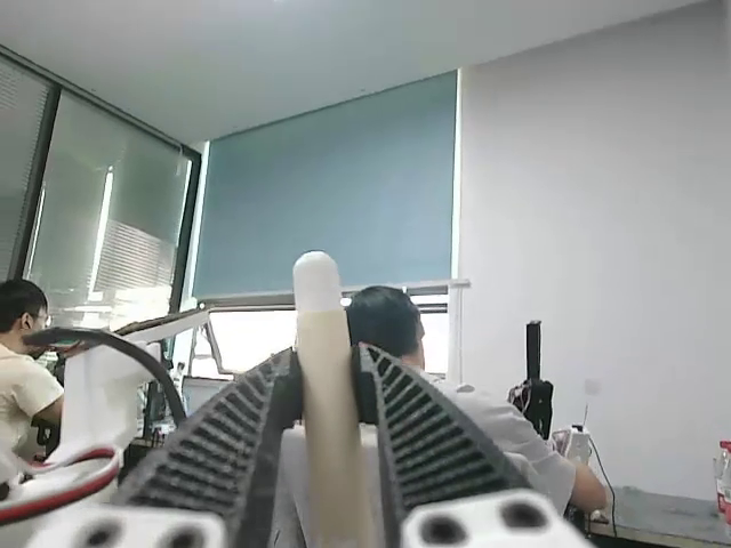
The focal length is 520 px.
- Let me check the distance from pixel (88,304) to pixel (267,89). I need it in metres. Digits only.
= 1.359
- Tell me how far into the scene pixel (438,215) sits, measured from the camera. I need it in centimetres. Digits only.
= 214.7
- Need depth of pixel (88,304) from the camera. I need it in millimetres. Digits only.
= 2549
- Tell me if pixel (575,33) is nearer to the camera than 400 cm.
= Yes.
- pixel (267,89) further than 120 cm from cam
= Yes.
